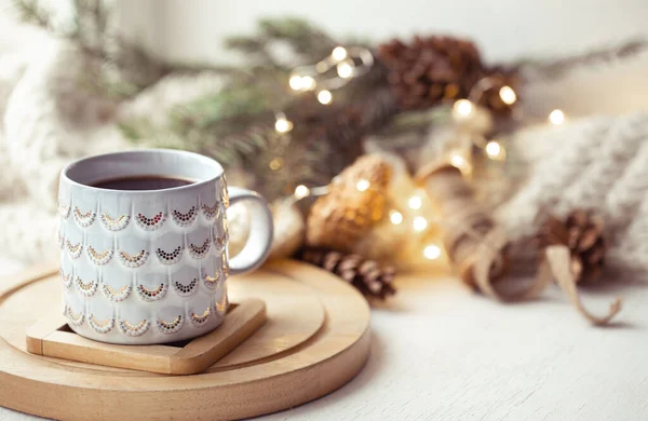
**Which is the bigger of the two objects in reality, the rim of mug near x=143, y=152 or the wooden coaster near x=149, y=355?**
the wooden coaster

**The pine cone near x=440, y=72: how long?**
9.9 centimetres

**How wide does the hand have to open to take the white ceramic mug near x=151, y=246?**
11.0 centimetres

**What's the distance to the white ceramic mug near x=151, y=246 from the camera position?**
59.2 centimetres

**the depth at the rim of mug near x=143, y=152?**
64.8 centimetres

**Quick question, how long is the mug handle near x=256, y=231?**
4.4 centimetres

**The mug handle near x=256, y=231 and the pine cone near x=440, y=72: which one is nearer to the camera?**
the mug handle

